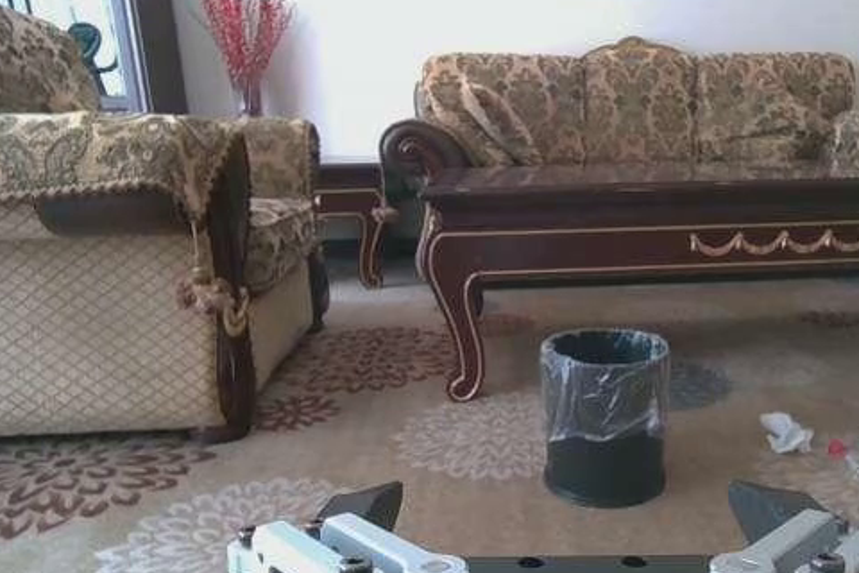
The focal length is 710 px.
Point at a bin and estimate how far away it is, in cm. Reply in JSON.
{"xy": [605, 376], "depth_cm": 115.3}
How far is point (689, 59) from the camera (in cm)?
331.7
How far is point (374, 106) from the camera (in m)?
3.46
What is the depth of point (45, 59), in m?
1.85
